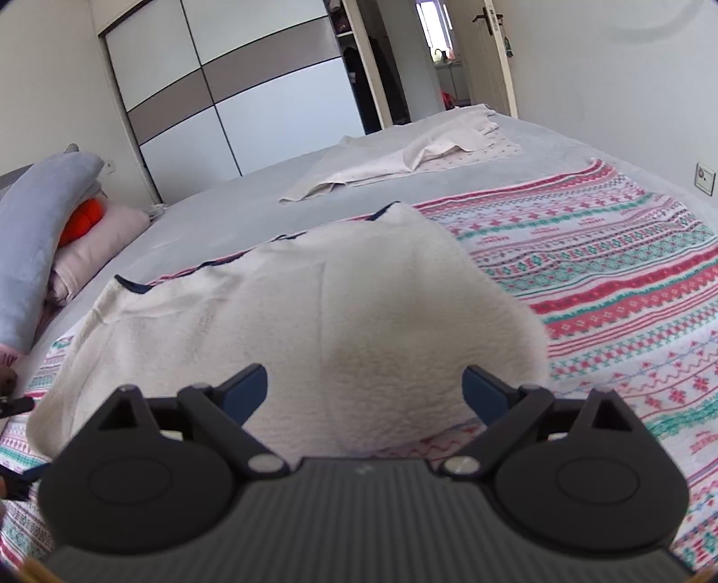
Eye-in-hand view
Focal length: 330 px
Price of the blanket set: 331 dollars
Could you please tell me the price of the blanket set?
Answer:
The blanket set costs 331 dollars.
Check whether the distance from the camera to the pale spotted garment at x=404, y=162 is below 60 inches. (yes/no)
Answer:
Yes.
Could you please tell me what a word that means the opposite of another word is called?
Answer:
An antonym
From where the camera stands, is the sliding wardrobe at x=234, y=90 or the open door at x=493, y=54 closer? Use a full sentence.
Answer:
Comparing the sliding wardrobe at x=234, y=90 and the open door at x=493, y=54, the smaller distance from the camera belongs to the open door.
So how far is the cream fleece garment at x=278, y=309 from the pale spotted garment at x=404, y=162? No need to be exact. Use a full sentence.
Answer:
distance from the cream fleece garment at x=278, y=309 to the pale spotted garment at x=404, y=162 is roughly 20 inches
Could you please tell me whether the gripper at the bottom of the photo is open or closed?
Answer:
It is open
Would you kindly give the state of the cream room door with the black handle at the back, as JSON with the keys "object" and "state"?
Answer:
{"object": "door", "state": "open"}
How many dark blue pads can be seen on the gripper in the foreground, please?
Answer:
Two
